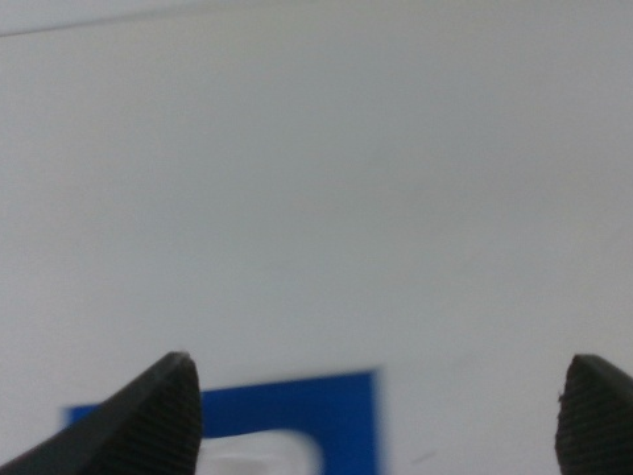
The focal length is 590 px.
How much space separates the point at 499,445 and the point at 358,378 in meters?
0.093

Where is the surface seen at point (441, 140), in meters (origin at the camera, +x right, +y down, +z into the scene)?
(0.089, -0.069, 0.424)

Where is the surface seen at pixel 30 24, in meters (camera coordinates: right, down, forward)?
(-0.223, -0.166, 0.476)

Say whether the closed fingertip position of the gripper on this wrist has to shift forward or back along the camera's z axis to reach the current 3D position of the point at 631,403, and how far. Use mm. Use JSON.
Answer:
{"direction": "back", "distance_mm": 25}

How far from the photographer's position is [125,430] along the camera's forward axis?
85 mm

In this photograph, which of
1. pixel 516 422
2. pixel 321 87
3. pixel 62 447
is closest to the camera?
pixel 62 447

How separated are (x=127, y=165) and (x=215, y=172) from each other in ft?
0.213

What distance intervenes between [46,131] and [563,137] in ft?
1.231

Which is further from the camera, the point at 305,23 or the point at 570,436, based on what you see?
the point at 305,23

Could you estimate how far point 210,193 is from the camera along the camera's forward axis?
42.5 centimetres

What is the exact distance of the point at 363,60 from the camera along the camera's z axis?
451 millimetres

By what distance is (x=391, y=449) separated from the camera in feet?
1.174

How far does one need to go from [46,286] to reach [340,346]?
0.663 feet

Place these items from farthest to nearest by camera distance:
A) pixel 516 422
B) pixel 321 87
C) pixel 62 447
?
pixel 321 87 → pixel 516 422 → pixel 62 447

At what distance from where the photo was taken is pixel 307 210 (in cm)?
41.5

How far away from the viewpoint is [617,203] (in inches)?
15.58

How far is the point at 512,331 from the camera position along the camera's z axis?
0.375 meters

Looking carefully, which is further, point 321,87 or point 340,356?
point 321,87

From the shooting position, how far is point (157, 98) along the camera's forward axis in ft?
1.491

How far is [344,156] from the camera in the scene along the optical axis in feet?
1.400

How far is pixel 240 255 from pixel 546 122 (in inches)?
9.26

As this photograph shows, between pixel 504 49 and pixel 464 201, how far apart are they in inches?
4.96

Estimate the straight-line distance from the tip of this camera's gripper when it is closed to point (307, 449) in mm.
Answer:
260

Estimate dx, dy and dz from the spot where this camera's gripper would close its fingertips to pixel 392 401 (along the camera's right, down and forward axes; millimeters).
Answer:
(36, 69, 248)

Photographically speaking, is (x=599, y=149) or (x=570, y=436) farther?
(x=599, y=149)

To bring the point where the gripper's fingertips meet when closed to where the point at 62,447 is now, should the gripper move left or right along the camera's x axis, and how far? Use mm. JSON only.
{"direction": "left", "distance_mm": 45}

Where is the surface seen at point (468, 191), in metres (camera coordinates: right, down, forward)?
(0.105, -0.031, 0.409)
